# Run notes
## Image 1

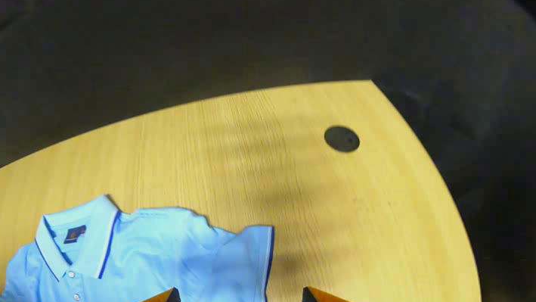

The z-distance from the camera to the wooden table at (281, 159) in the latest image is 32 cm.
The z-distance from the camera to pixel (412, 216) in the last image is 27 cm.
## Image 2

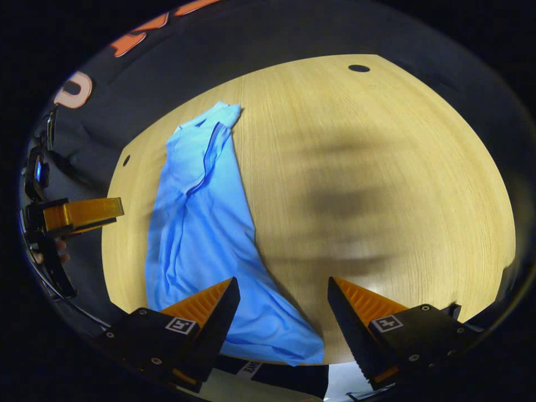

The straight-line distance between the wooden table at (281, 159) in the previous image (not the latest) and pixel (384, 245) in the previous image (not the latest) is 18 cm.
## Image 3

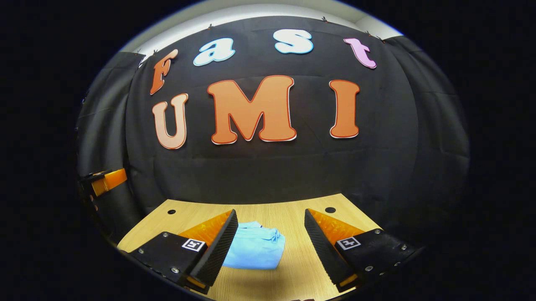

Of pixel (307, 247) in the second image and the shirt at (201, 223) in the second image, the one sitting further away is the shirt at (201, 223) in the second image.
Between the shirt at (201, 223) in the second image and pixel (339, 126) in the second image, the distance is 26 cm.
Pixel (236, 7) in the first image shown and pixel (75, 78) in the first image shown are 25 cm apart.
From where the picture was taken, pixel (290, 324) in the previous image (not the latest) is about 16 cm away.
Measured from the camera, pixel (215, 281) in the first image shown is 22 cm away.
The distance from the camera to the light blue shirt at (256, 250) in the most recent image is 33 cm.
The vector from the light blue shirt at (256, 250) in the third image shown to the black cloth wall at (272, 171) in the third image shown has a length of 39 cm.
